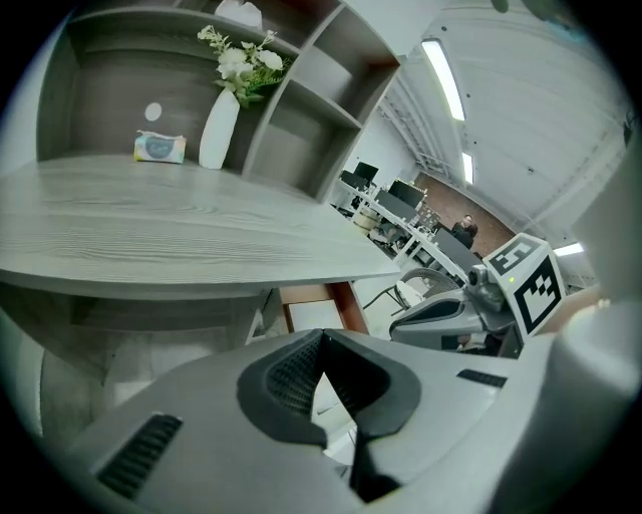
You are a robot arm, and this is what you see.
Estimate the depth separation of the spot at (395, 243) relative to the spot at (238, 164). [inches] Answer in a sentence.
With the spot at (238, 164) set to zero depth, the spot at (395, 243) sits at 97.2 inches.
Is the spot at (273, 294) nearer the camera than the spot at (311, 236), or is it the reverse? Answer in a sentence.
In the depth comparison of the spot at (273, 294) and the spot at (311, 236), the closer one is the spot at (273, 294).
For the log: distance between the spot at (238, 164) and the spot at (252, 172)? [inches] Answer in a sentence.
Taking depth into account, the spot at (238, 164) and the spot at (252, 172) are 2.0 inches apart.
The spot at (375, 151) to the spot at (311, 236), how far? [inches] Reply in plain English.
Straight-line distance, the spot at (375, 151) to the spot at (311, 236): 163.1 inches.
